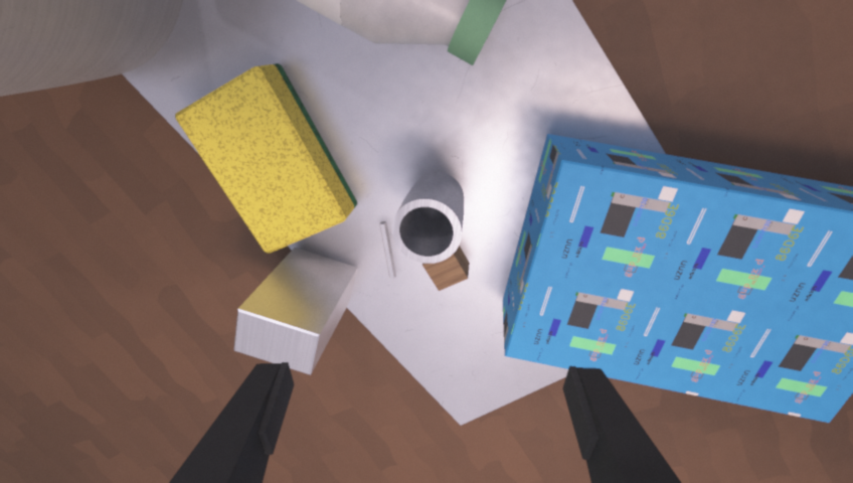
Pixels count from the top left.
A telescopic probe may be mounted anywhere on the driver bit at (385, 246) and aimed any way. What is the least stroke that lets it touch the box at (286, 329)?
2.0 centimeters
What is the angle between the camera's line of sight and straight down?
27 deg
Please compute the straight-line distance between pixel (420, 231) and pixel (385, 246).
3.8 centimeters
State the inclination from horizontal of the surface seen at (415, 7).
30 deg
